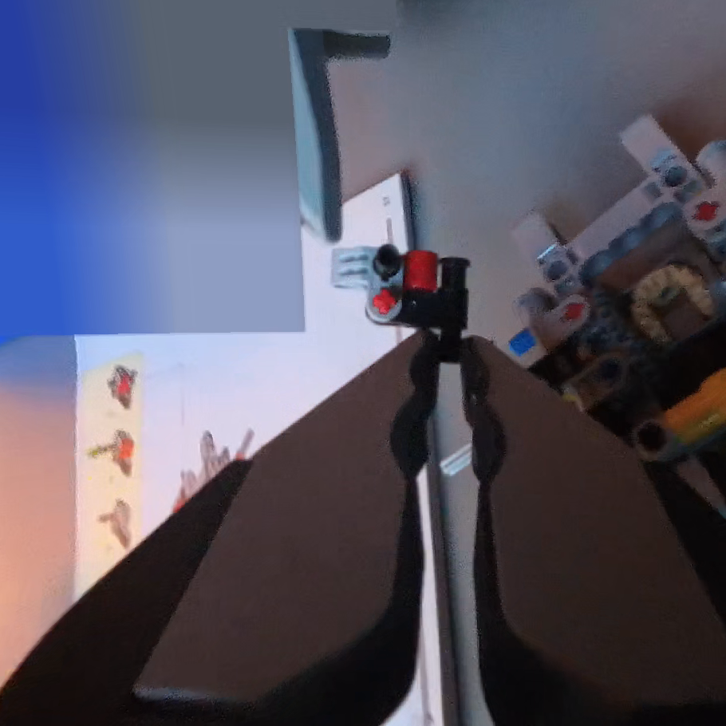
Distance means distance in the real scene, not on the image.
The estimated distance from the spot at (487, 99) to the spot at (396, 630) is 17.1 cm.
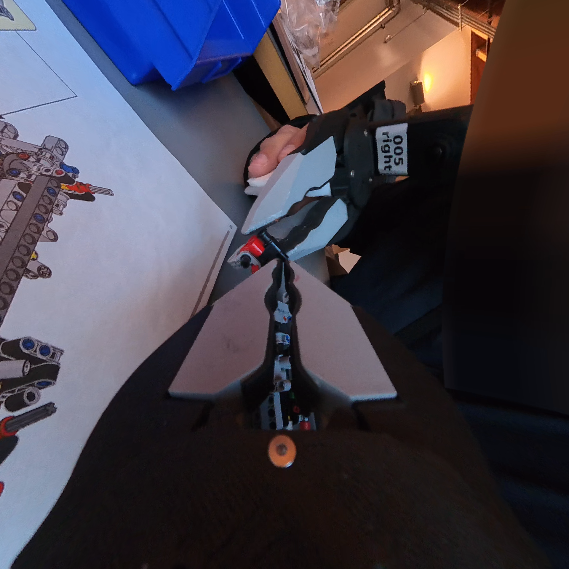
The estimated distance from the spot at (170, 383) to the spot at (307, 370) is 3.9 cm.
